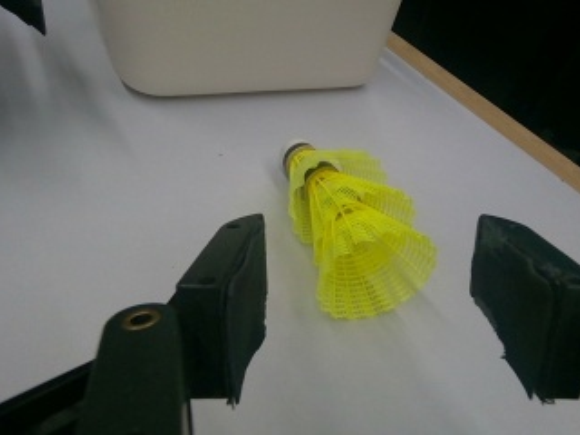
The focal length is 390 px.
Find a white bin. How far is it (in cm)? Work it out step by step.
Position in the image: (243, 42)
Edge pixels: (107, 48), (383, 48)
Span in the image = 383 - 107 = 276 px
Actual span ≈ 23.1 cm
Distance = focal length × actual span / span in the image = 390 × 23.1 / 276 = 32.6 cm
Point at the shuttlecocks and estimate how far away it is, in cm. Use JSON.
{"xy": [352, 232], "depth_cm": 19.5}
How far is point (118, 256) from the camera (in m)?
0.205
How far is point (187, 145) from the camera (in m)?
0.280
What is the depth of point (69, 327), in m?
0.174
